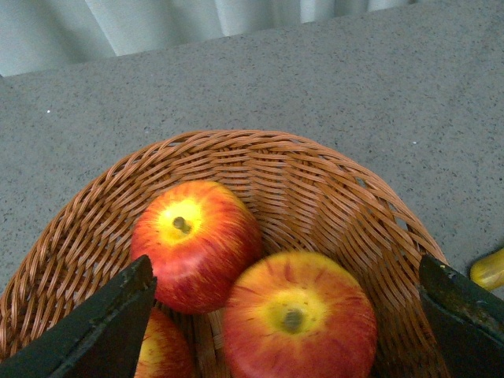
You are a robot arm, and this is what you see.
how far the apple basket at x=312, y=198 from gripper fingers
[millimetres] Leave out the unit.
107
